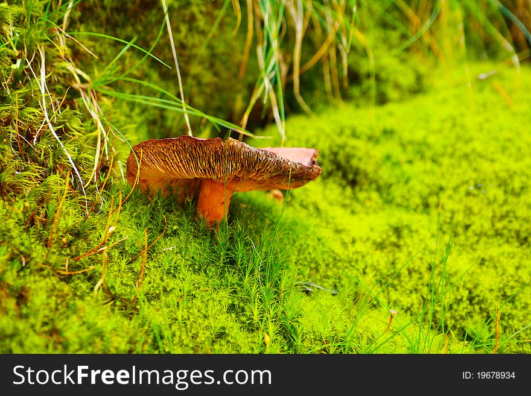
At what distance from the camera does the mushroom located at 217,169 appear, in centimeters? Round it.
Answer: Around 21 cm.
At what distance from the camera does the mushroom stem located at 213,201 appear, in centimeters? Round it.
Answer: Around 23 cm.
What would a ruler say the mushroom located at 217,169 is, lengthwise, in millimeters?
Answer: Around 83 mm.
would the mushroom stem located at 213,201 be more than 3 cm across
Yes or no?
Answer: No.
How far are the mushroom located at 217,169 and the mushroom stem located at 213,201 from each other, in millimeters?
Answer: Around 24 mm.
